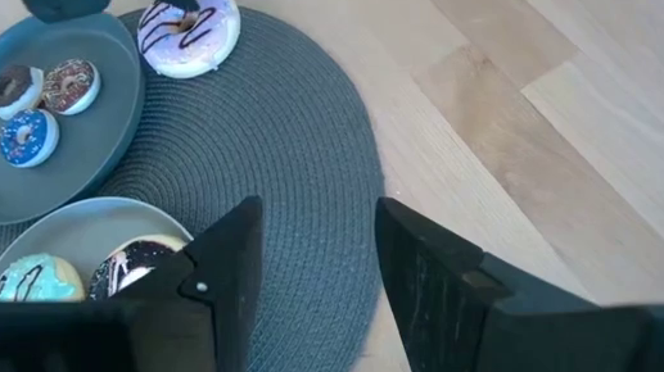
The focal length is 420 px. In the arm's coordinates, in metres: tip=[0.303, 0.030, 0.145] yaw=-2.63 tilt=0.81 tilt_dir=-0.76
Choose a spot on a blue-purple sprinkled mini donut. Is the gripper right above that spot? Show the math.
Blue-purple sprinkled mini donut: pixel (27, 139)
Spot straight below the gripper: (382, 284)
Gap right in the picture ≈ -0.265 m
Gap up in the picture ≈ 0.114 m
Picture right, in the arm's axes = (cos(yaw), sin(yaw)) = (cos(-2.63), sin(-2.63)) = (-0.872, -0.490)
Picture up, in the arm's axes = (-sin(yaw), cos(yaw)) = (0.490, -0.872)
Move = gap right · picture right + gap up · picture up = -0.265 · (-0.872, -0.490) + 0.114 · (0.490, -0.872) = (0.287, 0.030) m
Goal = tip + move = (0.303, 0.030) + (0.287, 0.030) = (0.590, 0.060) m
Distance to move = √(0.287² + 0.030²) = 0.289 m
Lined up (within 0.02 m)? 0.289 ≥ 0.02, so no
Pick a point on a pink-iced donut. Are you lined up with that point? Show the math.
Pink-iced donut: pixel (185, 48)
Spot straight below the gripper: (382, 284)
Gap right in the picture ≈ -0.125 m
Gap up in the picture ≈ 0.166 m
Picture right, in the arm's axes = (cos(yaw), sin(yaw)) = (cos(-2.63), sin(-2.63)) = (-0.872, -0.490)
Picture up, in the arm's axes = (-sin(yaw), cos(yaw)) = (0.490, -0.872)
Move = gap right · picture right + gap up · picture up = -0.125 · (-0.872, -0.490) + 0.166 · (0.490, -0.872) = (0.190, -0.084) m
Goal = tip + move = (0.303, 0.030) + (0.190, -0.084) = (0.493, -0.054) m
Distance to move = √(0.190² + (-0.084)²) = 0.208 m
Lined up (within 0.02 m)? 0.208 ≥ 0.02, so no
